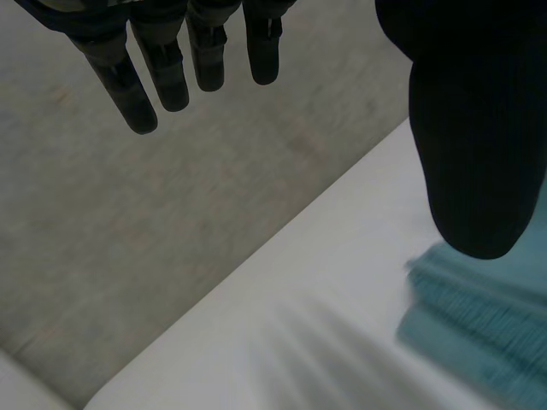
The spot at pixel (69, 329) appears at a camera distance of 21.7 inches.
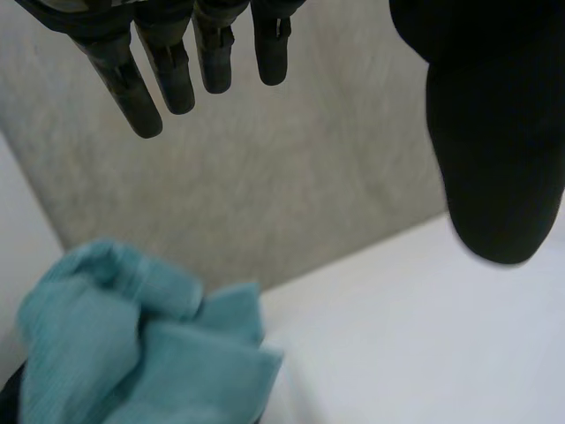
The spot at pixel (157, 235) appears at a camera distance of 26.1 inches.
